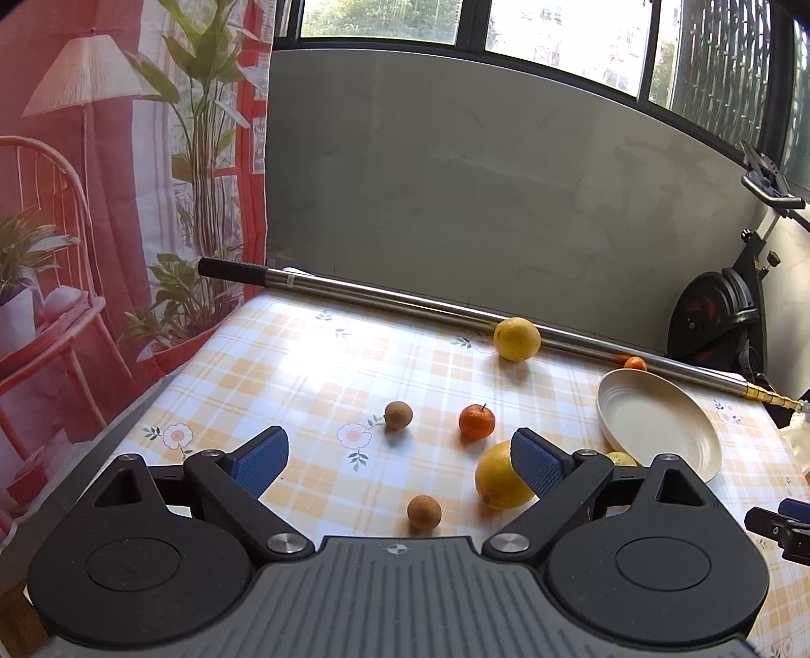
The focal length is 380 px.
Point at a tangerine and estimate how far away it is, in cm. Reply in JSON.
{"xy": [477, 421], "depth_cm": 34.3}
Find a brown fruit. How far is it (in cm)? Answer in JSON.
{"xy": [424, 511], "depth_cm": 26.2}
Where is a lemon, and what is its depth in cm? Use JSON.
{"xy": [498, 475], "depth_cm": 27.1}
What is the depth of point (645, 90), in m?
1.025
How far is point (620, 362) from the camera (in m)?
0.487
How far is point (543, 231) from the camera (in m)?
1.346
